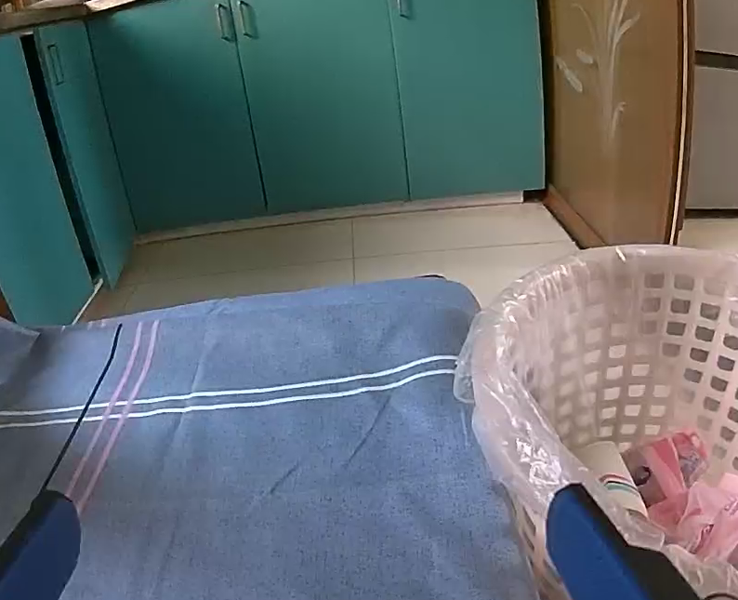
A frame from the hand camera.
depth reading for the spot at pixel (599,589)	0.085 metres
the spot at pixel (9,83) distance from viewpoint	0.987 metres
the spot at pixel (560,535) camera distance	0.103 metres
